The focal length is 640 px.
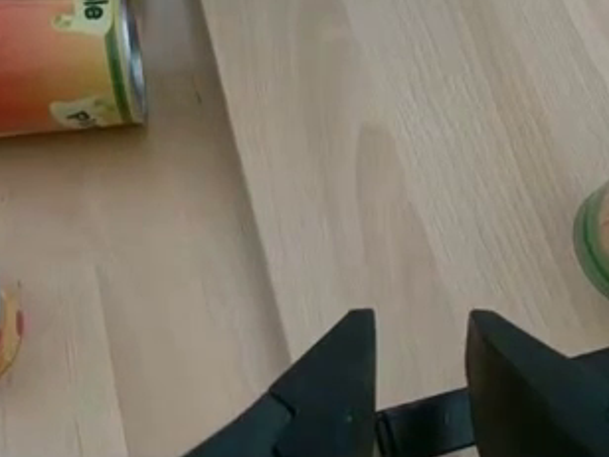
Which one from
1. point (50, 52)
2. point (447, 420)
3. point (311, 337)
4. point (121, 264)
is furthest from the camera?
point (121, 264)

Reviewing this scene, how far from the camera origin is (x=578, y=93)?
32.8 cm

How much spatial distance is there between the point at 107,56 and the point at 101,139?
0.061 metres

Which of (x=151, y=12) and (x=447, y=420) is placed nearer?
(x=447, y=420)

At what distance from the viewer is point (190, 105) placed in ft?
1.183

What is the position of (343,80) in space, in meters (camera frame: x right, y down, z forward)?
(0.020, -0.072, 0.318)

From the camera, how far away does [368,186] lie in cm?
29.4

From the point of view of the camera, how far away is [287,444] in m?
0.063

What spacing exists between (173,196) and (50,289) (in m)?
0.073

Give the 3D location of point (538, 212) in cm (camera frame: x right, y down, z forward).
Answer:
(11.0, -0.7, 29.5)

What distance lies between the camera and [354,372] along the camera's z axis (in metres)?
0.081

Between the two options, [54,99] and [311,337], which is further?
[54,99]

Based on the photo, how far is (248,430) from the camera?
6.6 centimetres

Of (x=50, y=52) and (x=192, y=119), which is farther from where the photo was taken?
(x=192, y=119)

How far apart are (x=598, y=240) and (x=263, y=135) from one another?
0.512 feet

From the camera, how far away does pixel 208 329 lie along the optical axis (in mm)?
308

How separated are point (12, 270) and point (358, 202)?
165mm

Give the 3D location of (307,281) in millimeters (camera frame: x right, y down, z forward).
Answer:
(2, 22, 272)

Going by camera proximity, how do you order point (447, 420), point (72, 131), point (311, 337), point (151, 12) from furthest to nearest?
point (151, 12) > point (72, 131) > point (311, 337) > point (447, 420)

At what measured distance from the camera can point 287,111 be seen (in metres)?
0.307

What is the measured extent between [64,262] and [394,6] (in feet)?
0.689

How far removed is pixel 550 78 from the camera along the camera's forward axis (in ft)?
1.084
